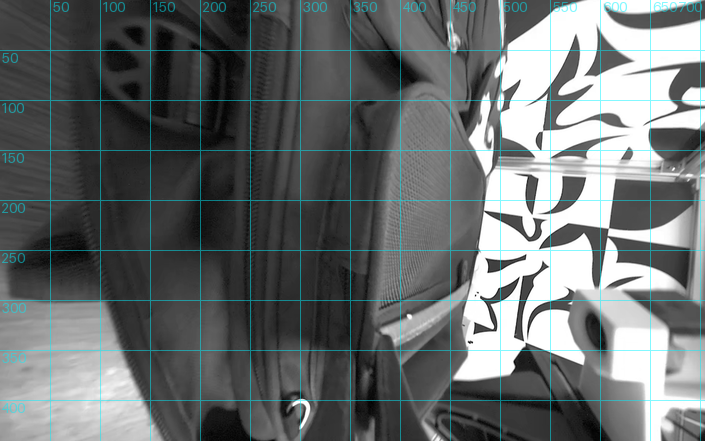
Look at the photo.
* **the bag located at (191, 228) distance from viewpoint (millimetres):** 101
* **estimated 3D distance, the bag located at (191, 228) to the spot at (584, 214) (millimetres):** 895
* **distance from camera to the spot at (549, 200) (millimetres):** 710
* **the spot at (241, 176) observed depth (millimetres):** 87
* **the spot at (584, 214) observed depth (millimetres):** 658
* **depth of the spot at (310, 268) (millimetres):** 92
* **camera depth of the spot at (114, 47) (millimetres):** 80
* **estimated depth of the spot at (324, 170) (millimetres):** 96
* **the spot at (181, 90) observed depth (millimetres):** 89
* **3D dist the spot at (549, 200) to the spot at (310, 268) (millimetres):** 862
